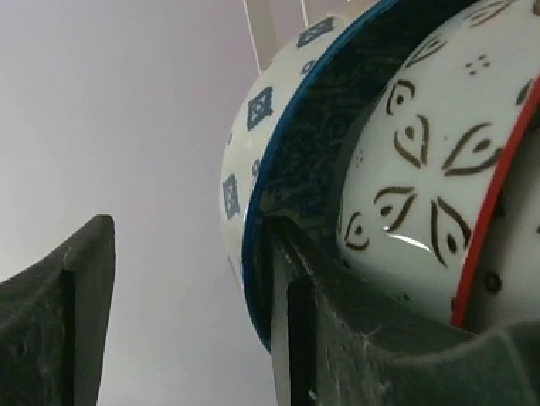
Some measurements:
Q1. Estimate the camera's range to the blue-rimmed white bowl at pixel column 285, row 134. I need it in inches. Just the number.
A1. 5.2

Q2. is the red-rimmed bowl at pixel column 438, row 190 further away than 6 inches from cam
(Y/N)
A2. N

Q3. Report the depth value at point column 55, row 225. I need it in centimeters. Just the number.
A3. 68.7

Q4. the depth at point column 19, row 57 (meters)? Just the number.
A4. 0.680

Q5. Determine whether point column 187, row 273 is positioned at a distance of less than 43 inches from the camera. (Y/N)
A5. Y

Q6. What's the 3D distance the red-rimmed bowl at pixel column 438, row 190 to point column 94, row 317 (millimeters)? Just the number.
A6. 73

